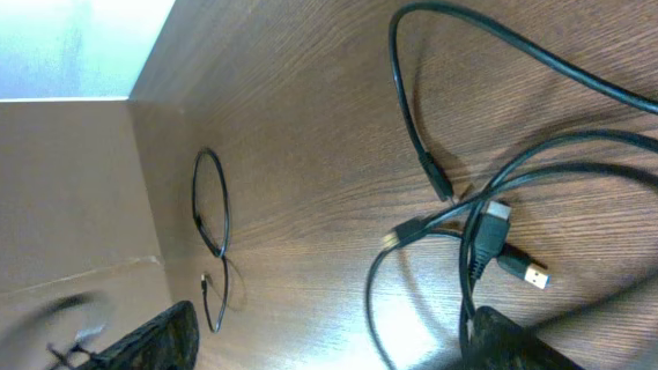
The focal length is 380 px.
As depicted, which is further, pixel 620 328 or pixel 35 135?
pixel 35 135

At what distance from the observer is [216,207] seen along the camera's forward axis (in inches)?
24.83

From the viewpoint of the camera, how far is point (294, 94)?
0.410 meters

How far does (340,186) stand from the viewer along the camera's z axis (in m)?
0.374

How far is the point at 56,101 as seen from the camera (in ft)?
2.933

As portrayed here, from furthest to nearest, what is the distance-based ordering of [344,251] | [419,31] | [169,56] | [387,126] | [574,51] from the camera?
[169,56] → [344,251] → [387,126] → [419,31] → [574,51]

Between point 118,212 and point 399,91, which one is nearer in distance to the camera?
point 399,91

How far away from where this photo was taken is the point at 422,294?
12.31 inches

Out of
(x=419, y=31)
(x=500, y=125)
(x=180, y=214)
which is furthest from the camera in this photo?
(x=180, y=214)

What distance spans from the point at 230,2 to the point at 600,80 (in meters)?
0.439

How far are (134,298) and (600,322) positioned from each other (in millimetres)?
971

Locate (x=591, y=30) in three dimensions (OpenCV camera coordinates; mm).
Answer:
(139, -82, 194)

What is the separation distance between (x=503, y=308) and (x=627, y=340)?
0.232 feet

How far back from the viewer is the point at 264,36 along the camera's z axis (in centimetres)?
43.9

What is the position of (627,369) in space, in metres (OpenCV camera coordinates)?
(0.168, 0.104, 0.205)

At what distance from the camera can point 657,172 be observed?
0.182 m

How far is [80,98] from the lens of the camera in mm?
913

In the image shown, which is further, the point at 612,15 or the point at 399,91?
the point at 399,91

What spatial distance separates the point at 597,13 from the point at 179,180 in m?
0.723

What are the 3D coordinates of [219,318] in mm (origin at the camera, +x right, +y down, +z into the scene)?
(-205, 250, 705)

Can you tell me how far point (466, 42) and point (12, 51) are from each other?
0.806 meters

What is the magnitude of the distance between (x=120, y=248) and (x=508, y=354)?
3.331 feet

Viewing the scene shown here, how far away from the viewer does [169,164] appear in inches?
31.12
